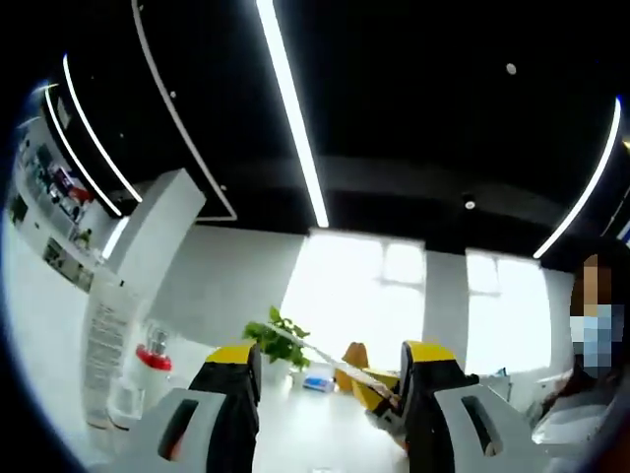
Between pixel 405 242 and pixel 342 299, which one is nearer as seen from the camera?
pixel 342 299

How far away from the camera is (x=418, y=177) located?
2.14 m

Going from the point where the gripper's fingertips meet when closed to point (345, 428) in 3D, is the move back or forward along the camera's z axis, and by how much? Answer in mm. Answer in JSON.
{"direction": "forward", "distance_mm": 273}

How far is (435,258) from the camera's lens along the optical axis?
8.596 feet

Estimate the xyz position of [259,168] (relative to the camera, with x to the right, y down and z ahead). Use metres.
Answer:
(-0.883, -1.067, 2.551)

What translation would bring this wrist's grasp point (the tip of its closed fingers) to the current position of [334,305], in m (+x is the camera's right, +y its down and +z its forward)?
(0.110, 0.655, 2.405)

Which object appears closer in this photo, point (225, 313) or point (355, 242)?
point (225, 313)

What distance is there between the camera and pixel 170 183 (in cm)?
218.9

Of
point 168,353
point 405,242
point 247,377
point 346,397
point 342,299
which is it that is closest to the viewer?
point 247,377

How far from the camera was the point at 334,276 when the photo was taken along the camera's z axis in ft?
9.04

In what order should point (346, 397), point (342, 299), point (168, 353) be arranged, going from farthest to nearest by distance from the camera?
1. point (342, 299)
2. point (346, 397)
3. point (168, 353)

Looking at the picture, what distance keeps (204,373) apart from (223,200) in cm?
340.2

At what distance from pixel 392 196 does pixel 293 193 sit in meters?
1.33

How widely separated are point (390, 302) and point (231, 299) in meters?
2.09

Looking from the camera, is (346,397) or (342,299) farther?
(342,299)

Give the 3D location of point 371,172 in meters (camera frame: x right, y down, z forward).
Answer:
(0.533, -0.879, 2.270)

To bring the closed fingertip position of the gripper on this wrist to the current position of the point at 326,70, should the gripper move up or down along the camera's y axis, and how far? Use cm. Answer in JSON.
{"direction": "up", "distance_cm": 164.4}

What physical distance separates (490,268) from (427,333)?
1.44m

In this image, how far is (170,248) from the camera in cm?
234.3

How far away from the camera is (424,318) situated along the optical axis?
7.280 ft

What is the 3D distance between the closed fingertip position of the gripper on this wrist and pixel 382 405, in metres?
0.15

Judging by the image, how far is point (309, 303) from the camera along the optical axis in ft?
8.50

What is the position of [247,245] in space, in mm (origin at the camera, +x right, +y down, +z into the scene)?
(-1210, -49, 3092)

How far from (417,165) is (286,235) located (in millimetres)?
2082

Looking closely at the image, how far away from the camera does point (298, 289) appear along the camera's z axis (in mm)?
2719

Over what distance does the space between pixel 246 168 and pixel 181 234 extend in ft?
4.41

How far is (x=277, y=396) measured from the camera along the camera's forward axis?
580 millimetres
